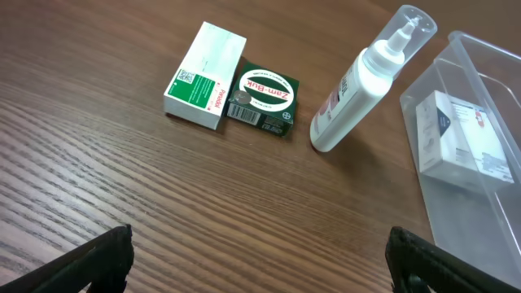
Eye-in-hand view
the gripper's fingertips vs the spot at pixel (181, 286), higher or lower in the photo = higher
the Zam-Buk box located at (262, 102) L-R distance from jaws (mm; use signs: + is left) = -2
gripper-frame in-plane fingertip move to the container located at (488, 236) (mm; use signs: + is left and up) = (-178, -79)
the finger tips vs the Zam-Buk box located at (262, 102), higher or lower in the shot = lower
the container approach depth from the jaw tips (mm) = 81
